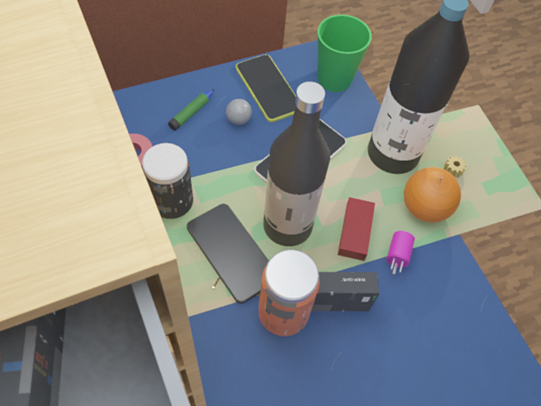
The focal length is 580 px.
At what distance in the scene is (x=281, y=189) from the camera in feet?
2.40

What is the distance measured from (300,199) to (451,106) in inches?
53.34

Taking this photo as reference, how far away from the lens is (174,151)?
799 mm

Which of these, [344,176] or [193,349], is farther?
[344,176]

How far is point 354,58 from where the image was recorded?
36.84 inches

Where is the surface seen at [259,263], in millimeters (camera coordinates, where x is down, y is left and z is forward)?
(87, 16, 836)

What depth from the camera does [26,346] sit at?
0.31m

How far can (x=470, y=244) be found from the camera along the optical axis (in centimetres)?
167.6

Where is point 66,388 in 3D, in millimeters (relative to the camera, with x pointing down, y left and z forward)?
(113, 124, 352)

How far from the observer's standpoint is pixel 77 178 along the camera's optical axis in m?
0.32

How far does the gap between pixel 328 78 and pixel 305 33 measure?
3.766 ft

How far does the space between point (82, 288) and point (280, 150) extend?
1.426 ft

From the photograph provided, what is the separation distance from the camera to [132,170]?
32.0 cm

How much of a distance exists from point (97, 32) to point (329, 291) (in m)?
0.77

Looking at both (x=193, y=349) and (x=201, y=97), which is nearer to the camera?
(x=193, y=349)

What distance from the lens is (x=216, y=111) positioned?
0.98m

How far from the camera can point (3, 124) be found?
0.33 meters

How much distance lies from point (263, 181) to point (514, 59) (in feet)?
4.99

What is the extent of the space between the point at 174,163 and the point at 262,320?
9.65 inches

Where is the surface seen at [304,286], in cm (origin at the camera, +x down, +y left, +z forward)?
(9.9, -4.0, 68.3)
